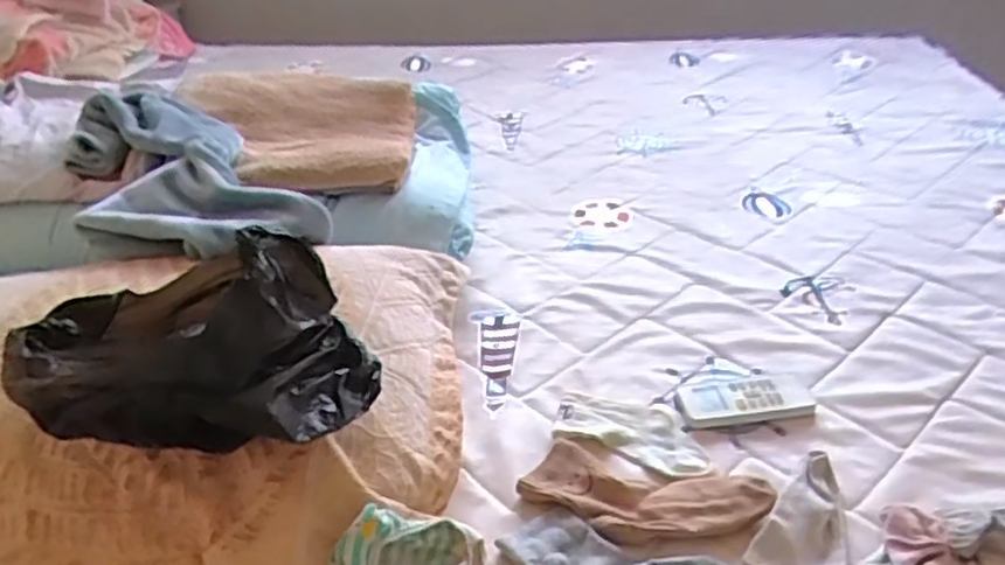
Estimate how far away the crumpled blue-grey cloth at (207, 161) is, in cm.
89.4
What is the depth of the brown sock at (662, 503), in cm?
67.3
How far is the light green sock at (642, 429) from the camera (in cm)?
75.8
